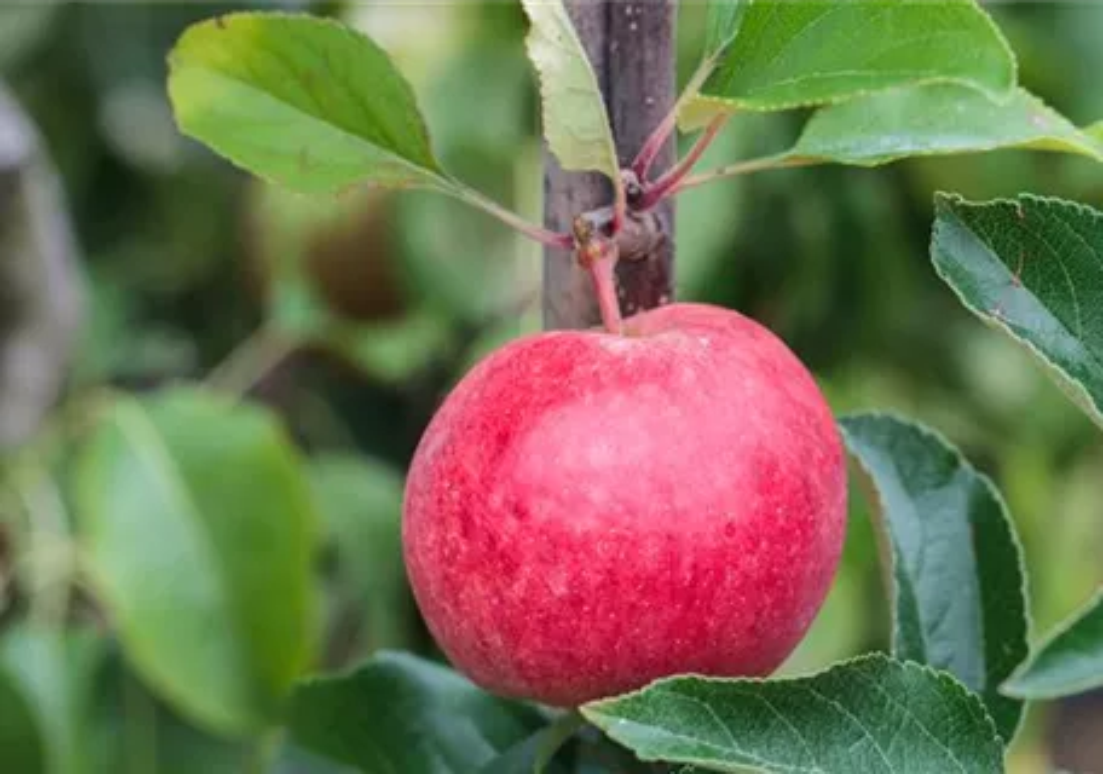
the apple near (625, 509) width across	7.4 cm
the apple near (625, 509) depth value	47.7 cm
